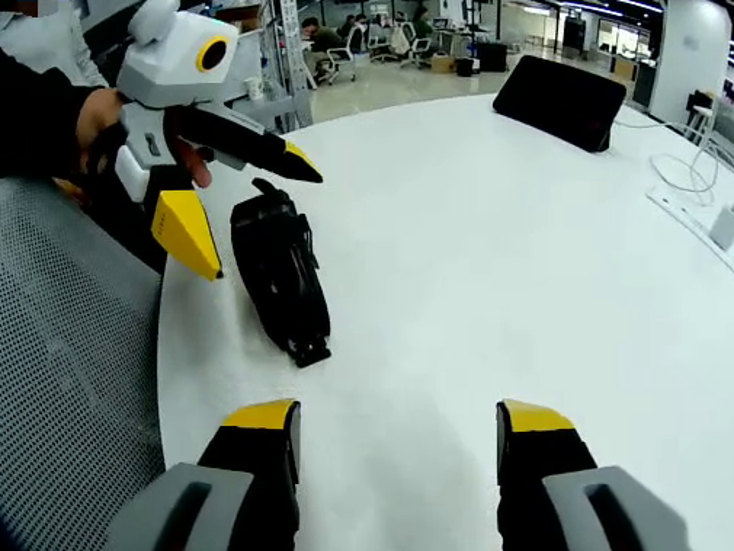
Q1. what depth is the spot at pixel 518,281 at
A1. 21.8 cm or so.

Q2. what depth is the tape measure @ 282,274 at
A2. 17.2 cm or so.

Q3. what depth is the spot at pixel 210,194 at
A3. 37.7 cm or so.

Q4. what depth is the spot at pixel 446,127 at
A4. 43.9 cm or so.

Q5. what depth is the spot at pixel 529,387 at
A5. 16.2 cm or so.

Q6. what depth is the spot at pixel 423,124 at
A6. 45.5 cm or so.

